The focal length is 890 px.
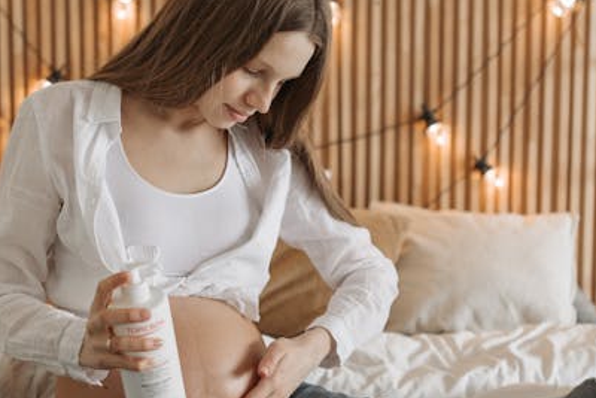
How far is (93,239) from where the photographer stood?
5.14ft

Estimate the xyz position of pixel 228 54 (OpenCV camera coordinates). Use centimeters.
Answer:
(-12, -25, 156)

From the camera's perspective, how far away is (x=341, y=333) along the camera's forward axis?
1.70m

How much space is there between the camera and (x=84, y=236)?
1601mm

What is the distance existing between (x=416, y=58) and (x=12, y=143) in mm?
2243

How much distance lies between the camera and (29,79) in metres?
3.53

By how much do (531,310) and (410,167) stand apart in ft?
2.89

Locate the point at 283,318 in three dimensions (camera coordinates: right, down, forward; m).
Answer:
(-0.05, 0.39, 2.91)

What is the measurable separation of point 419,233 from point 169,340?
1964mm

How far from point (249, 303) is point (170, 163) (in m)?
0.31

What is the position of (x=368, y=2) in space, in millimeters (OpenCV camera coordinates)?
(279, -778, 3568)

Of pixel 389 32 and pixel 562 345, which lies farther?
pixel 389 32

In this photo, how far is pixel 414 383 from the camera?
2.31m

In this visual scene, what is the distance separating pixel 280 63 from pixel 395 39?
2088 millimetres

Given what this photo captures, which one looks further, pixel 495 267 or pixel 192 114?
pixel 495 267

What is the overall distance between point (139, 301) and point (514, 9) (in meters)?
2.76

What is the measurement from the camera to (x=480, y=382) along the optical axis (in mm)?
2363

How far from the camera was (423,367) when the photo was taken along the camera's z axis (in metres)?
2.49

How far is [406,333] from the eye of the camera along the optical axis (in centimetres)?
295

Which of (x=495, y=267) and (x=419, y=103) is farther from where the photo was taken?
(x=419, y=103)

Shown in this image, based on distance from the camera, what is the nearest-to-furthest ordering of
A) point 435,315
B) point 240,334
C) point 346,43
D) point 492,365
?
1. point 240,334
2. point 492,365
3. point 435,315
4. point 346,43

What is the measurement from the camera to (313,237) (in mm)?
1949

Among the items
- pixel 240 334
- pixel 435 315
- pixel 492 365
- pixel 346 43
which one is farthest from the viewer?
pixel 346 43
